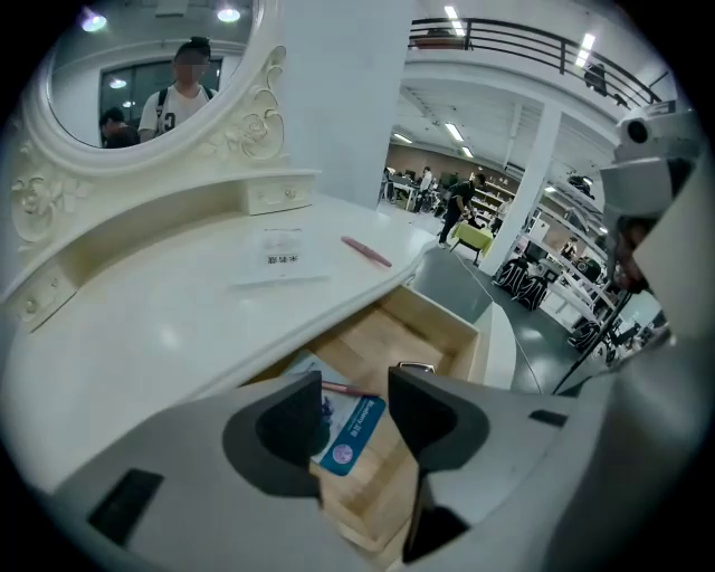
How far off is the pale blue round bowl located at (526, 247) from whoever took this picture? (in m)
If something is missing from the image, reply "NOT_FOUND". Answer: NOT_FOUND
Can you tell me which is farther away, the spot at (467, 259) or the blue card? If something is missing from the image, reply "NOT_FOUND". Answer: spot at (467, 259)
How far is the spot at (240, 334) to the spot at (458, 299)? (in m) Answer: 1.728
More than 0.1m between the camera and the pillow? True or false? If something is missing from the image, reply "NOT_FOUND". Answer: NOT_FOUND
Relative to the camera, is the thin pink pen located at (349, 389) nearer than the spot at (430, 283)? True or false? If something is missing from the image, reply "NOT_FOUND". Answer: true
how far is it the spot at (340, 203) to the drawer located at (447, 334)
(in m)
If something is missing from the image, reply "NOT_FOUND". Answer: 0.437
